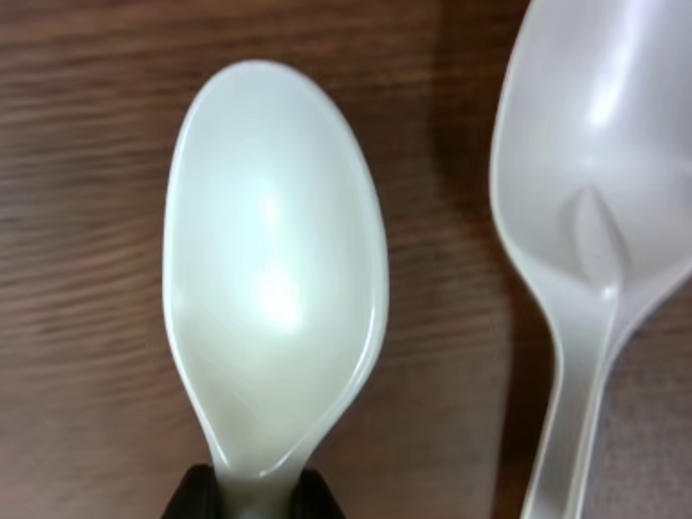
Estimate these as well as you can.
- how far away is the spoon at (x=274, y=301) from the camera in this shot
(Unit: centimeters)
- 9.0 centimeters from the camera.
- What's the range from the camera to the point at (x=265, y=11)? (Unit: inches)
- Roughly 3.4 inches from the viewpoint.
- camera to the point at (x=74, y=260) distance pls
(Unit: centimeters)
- The point at (x=74, y=260) sits about 9.0 centimeters away.
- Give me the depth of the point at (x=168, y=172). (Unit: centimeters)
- I'd estimate 8.9 centimeters.
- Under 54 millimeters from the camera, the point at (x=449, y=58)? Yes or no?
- No.
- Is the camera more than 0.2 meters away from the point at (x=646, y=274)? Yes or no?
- No.
